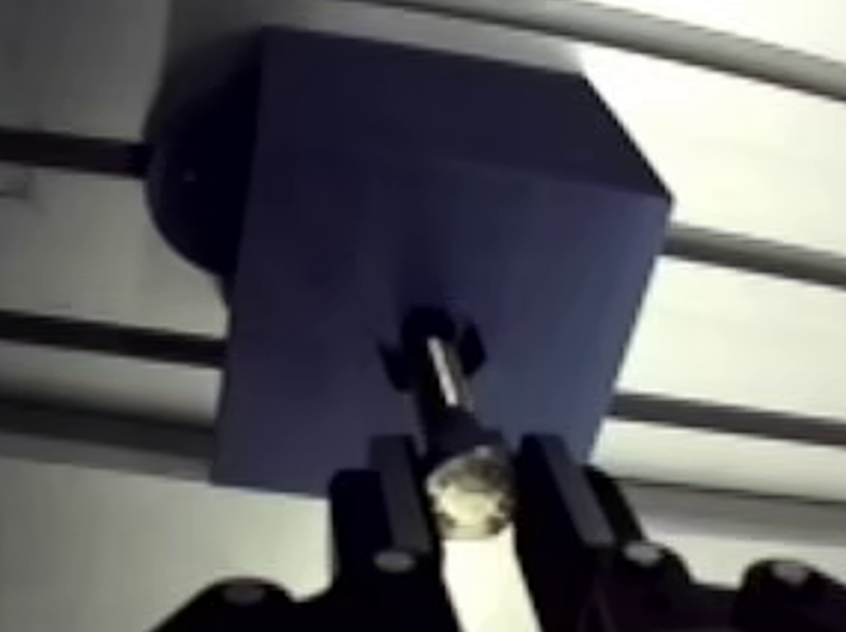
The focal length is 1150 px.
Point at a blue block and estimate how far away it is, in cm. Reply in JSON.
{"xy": [458, 194], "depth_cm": 19.2}
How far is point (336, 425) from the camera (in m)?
0.217
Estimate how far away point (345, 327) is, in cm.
20.6
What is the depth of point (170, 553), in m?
0.317
